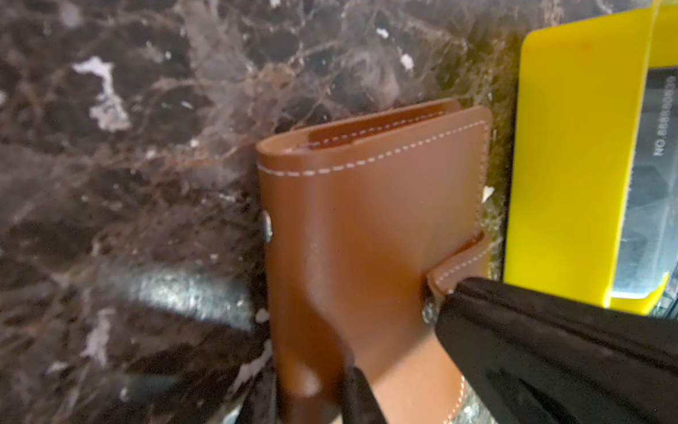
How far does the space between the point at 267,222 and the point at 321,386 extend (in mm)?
40

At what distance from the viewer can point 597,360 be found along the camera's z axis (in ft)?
0.26

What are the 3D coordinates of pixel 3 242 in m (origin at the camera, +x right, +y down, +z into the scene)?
(-0.055, 0.005, 0.059)

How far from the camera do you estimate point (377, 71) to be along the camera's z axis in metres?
0.10

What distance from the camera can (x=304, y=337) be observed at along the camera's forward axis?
88 mm

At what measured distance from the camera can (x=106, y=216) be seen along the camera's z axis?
0.224 feet

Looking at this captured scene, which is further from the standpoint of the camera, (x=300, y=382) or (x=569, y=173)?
(x=569, y=173)

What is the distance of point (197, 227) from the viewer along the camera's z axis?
8.1 centimetres

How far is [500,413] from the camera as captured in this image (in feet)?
0.33

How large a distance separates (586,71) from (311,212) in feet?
0.36

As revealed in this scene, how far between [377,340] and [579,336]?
0.04 m

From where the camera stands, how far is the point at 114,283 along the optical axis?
0.238ft

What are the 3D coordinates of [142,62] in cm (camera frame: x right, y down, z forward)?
(-3.6, -2.6, 6.5)

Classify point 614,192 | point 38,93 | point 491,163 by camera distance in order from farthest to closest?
point 491,163 > point 614,192 > point 38,93

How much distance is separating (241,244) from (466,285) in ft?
0.19

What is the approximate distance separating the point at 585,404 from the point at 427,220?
45 mm

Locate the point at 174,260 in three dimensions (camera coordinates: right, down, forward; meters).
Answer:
(-0.035, 0.009, 0.080)

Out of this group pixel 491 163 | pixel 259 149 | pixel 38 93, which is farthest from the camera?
pixel 491 163

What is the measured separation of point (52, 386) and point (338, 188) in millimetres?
64

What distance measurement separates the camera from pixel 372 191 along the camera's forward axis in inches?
3.35

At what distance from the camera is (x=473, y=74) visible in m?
0.13

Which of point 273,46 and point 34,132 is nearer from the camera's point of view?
point 34,132

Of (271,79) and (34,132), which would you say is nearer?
(34,132)
